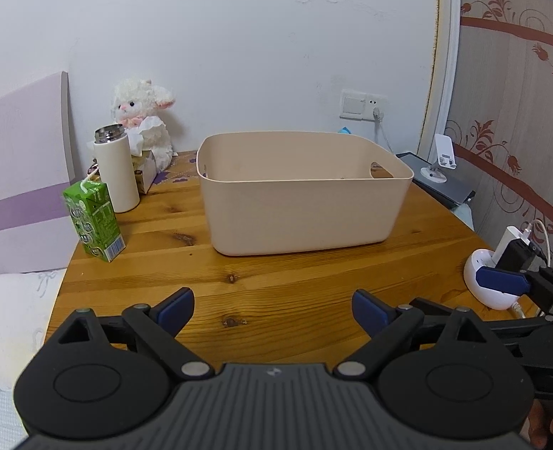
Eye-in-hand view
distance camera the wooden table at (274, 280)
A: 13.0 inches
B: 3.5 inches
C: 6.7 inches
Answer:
A
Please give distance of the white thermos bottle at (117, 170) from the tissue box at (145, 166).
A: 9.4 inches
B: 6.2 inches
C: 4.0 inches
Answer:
C
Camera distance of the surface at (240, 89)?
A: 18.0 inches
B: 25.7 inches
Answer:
B
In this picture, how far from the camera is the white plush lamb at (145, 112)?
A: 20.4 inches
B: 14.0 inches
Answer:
A
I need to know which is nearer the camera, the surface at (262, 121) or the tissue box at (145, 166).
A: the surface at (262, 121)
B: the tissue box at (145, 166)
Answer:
B
